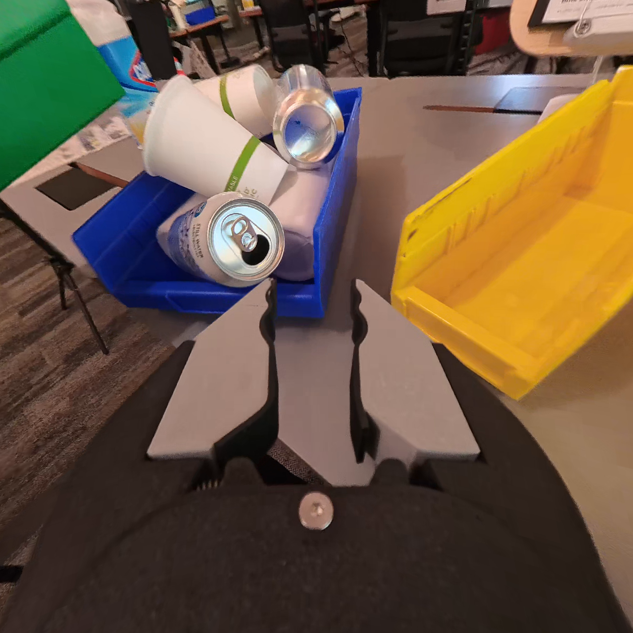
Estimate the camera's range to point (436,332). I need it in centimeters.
20.1 cm

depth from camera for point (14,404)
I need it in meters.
1.272 m

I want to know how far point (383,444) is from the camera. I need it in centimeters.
7.0 cm

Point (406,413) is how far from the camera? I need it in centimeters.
7.2 cm

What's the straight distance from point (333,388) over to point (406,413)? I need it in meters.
0.159 m

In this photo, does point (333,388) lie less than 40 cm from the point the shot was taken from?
Yes

